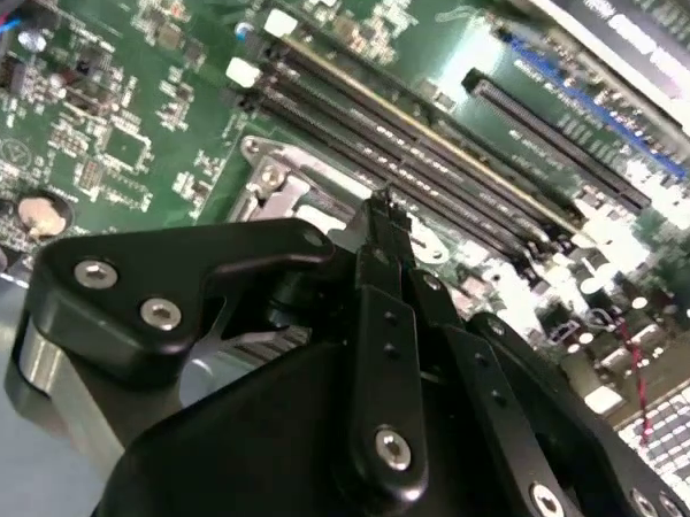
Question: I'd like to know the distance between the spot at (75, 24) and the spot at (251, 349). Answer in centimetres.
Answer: Straight line: 16 centimetres.

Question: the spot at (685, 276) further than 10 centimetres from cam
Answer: yes

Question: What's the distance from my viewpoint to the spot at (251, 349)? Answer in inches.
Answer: Close to 10 inches.

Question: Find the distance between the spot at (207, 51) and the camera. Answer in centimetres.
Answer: It's about 17 centimetres away.

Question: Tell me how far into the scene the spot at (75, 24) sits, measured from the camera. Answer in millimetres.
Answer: Approximately 162 millimetres.

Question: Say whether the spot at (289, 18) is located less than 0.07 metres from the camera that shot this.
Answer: no

